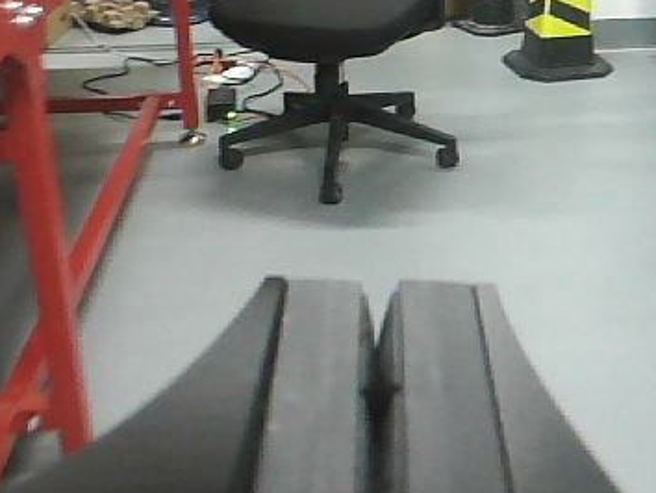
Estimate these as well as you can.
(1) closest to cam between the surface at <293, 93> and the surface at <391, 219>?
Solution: surface at <391, 219>
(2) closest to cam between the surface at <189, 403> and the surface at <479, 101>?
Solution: surface at <189, 403>
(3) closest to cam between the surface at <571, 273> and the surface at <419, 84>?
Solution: surface at <571, 273>
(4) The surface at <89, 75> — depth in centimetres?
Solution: 306
